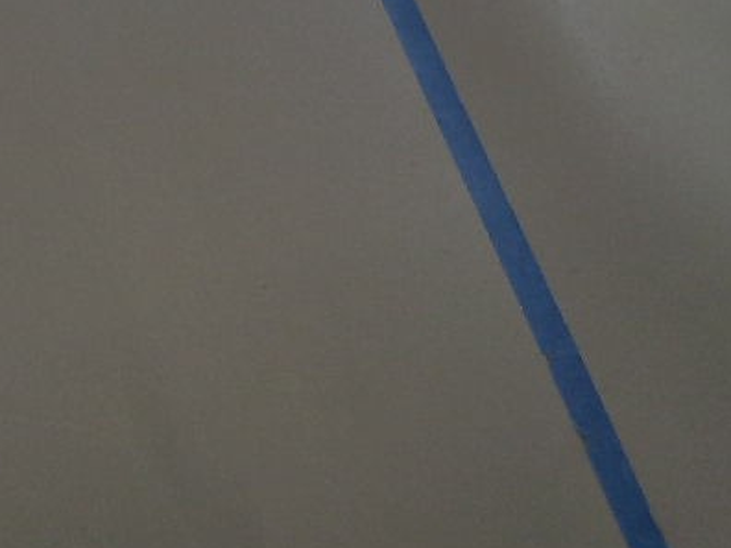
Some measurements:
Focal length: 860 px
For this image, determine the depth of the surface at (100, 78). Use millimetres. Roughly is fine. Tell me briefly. Roughly 278 mm.
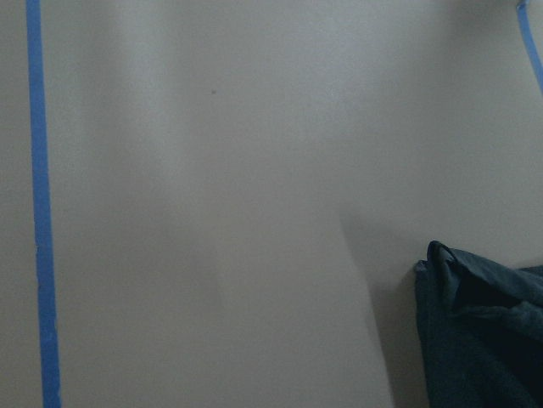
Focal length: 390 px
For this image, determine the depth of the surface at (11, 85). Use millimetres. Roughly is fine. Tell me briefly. Roughly 275 mm.
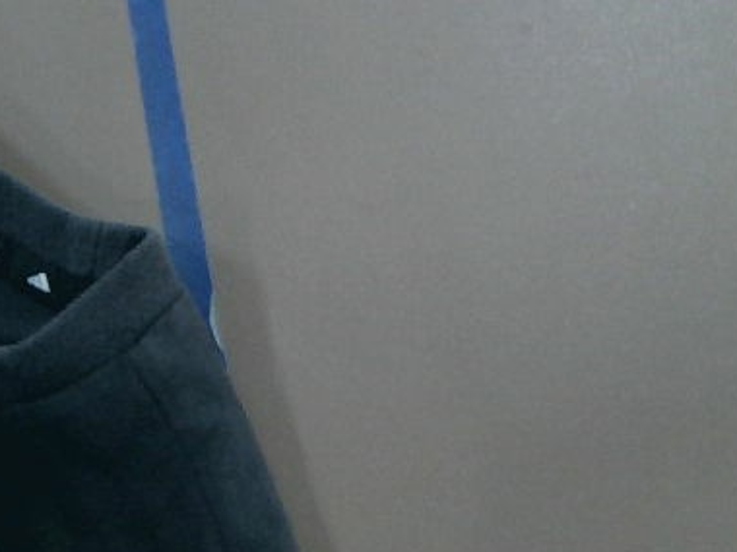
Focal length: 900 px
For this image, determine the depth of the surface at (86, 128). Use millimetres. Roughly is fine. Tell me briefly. Roughly 226 mm.
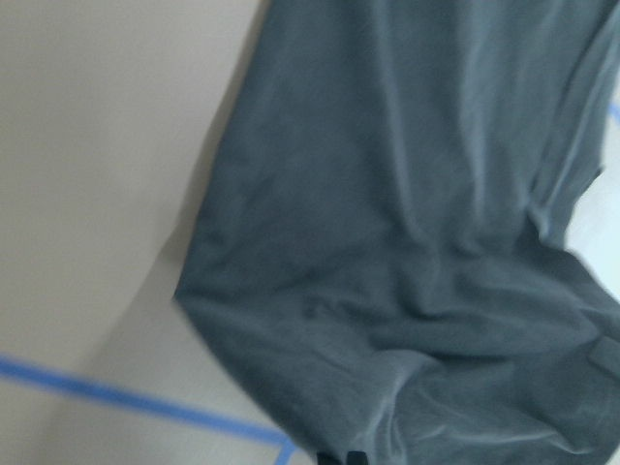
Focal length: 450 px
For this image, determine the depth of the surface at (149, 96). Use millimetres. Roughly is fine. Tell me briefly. Roughly 251 mm.
